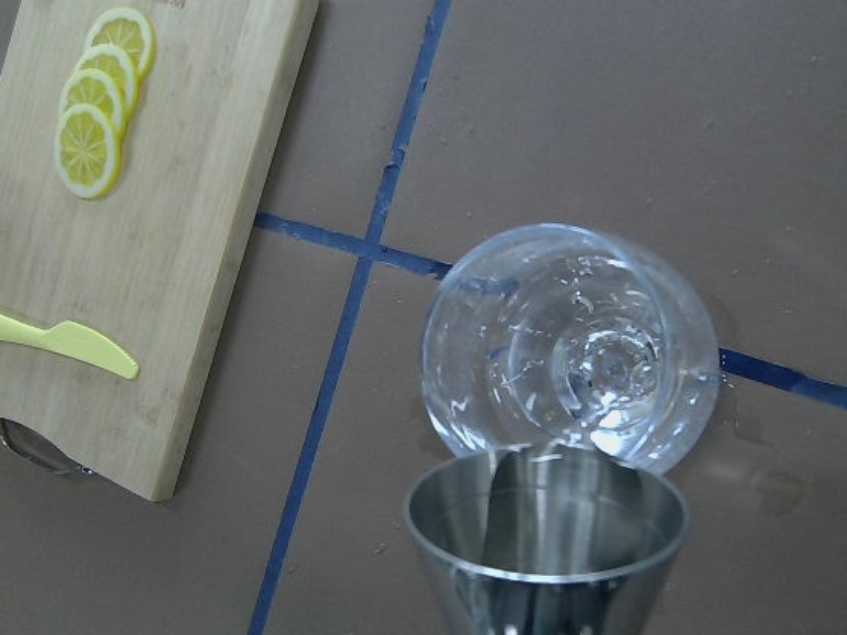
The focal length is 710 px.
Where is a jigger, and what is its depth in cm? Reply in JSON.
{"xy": [548, 543], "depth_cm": 20.5}
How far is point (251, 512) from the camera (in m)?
0.434
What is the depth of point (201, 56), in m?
0.440
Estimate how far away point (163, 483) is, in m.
0.444
